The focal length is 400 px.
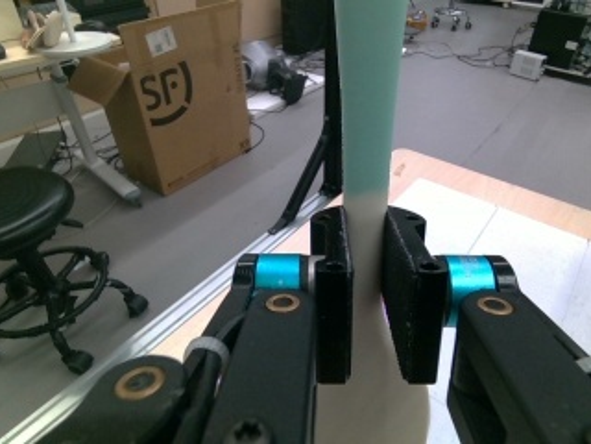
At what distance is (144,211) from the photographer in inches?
66.50

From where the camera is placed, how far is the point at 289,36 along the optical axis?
302.4 cm

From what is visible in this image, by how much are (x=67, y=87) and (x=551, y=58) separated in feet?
9.810

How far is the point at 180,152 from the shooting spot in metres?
1.721

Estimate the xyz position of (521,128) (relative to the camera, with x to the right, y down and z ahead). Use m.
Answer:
(1.302, -0.537, 2.205)

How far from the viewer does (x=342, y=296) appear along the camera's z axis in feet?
0.247

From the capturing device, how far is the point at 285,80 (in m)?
2.385

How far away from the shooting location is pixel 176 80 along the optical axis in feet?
5.100

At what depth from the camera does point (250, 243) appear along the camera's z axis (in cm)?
153.6

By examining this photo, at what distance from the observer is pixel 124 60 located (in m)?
1.516

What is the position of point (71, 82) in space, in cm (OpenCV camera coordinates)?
(-83.4, -52.1, 155.3)

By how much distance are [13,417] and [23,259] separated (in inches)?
15.41

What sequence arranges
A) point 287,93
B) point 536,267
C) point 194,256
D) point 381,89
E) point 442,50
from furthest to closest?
point 442,50 > point 287,93 > point 194,256 > point 536,267 > point 381,89

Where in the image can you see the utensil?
(368, 111)

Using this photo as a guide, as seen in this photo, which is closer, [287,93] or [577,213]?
[577,213]

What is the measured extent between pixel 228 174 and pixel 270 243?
1.700 ft

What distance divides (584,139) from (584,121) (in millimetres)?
257
